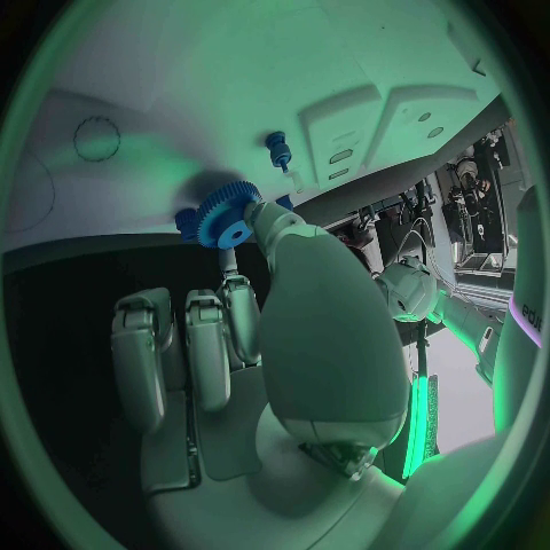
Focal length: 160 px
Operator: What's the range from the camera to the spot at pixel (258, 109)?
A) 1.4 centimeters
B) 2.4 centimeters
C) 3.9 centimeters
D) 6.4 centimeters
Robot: D
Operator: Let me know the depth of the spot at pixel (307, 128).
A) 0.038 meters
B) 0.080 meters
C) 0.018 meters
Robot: B
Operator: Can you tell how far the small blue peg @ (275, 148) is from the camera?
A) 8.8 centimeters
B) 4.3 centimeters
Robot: A
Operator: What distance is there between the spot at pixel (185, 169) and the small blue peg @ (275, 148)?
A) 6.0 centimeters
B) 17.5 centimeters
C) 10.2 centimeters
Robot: A
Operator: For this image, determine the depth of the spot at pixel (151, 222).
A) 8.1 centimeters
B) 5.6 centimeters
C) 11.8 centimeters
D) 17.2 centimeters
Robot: C
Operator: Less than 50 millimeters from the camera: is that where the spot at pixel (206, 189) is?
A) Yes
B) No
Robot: B
